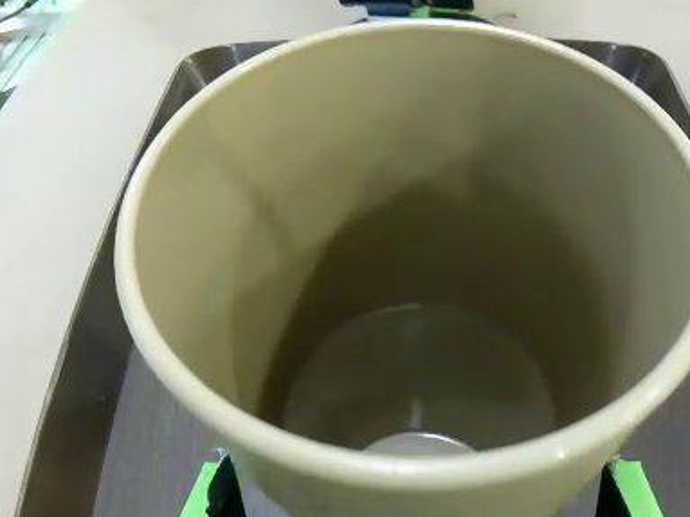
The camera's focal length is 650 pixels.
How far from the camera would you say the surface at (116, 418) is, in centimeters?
25.2
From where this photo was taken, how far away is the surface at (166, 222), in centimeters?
9.7
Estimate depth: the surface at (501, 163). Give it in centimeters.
12.1
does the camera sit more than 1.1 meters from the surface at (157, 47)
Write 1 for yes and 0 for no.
0
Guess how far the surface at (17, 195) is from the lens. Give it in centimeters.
35.6
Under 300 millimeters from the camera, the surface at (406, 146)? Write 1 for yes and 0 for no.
1
